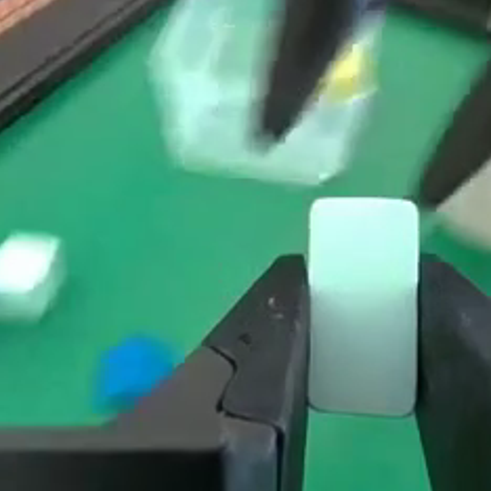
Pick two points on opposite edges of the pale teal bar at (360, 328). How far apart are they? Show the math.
Actual size: about 3.0 cm
Endpoints: (358, 413), (364, 197)
Size in pixels = sqrt((364 - 358)^2 + (413 - 197)^2) = 216 px
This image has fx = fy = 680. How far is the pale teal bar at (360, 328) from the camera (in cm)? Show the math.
Distance from the camera = focal length * actual size / size in pixels = 680 * 3.0 / 216 = 9.4 cm
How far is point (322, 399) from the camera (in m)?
0.09
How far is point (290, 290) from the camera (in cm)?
9.1
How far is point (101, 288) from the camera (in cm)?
41.1
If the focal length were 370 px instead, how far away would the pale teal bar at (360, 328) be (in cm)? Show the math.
Distance from the camera = focal length * actual size / size in pixels = 370 * 3.0 / 216 = 5.1 cm
